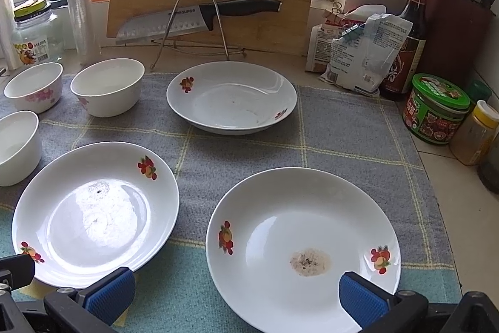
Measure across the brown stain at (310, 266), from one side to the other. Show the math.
Physical size ≈ 2.7 cm
Edges: (305, 249), (314, 276)
Apparent size = √((314 − 305)² + (276 − 249)²) = 28 px
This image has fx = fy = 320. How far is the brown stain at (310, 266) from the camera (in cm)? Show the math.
Distance from the camera = focal length × physical size / apparent size = 320 × 2.7 / 28 = 30.9 cm
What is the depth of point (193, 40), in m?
0.487
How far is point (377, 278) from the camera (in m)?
0.270
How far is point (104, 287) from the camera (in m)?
0.105
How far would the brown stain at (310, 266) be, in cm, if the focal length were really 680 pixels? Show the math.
Distance from the camera = focal length × physical size / apparent size = 680 × 2.7 / 28 = 65.6 cm
